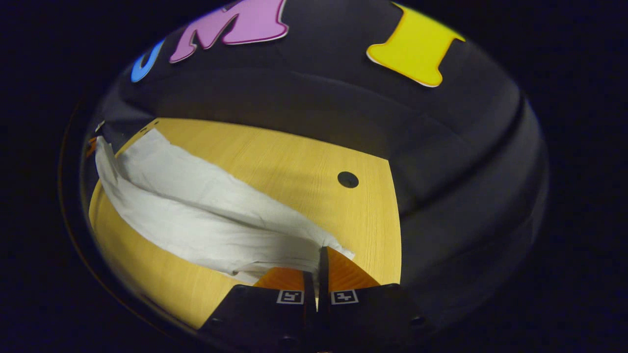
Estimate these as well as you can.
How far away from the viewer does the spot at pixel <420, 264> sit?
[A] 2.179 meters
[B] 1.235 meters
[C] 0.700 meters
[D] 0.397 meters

D

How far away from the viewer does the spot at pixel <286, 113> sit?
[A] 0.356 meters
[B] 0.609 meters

A

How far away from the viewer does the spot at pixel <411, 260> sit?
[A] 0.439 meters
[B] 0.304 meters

A

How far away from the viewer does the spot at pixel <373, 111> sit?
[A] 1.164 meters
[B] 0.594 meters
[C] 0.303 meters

C

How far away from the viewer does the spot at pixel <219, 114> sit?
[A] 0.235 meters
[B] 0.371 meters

B

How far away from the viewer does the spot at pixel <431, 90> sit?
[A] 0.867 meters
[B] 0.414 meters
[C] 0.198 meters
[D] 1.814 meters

C

